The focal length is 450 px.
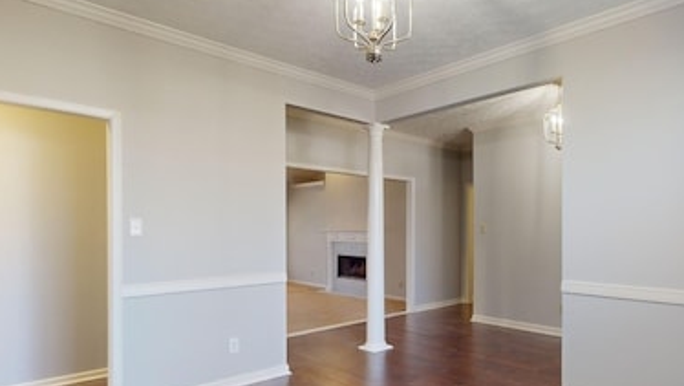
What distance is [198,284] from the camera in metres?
3.66

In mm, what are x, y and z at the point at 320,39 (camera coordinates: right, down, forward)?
(-109, -1131, 3552)

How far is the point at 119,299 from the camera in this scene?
3357 millimetres

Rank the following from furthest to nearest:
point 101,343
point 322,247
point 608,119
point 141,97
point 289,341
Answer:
point 322,247
point 289,341
point 101,343
point 141,97
point 608,119

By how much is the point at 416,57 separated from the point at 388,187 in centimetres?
460

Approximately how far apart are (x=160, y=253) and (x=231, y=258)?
0.53 meters

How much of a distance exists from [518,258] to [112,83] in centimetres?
466

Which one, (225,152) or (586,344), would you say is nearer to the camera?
(586,344)

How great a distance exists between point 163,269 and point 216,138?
3.52 feet

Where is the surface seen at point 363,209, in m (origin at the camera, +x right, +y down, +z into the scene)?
(0.50, 0.34, 8.95)

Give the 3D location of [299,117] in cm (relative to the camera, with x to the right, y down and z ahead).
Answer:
(-44, -88, 570)

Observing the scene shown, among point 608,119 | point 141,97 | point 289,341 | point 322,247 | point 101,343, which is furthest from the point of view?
point 322,247

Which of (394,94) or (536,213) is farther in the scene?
(536,213)

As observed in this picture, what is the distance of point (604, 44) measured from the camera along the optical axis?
2.85m

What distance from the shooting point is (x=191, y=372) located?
11.8 ft

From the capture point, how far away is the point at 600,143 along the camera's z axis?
2.82 metres

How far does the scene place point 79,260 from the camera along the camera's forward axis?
4.30 metres

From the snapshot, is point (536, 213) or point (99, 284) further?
point (536, 213)

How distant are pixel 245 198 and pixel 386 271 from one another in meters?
4.74

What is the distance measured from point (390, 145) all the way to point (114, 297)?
4309mm

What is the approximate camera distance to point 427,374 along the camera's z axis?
3.78m

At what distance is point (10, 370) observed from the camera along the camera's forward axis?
3.92 meters

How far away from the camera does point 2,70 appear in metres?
3.13
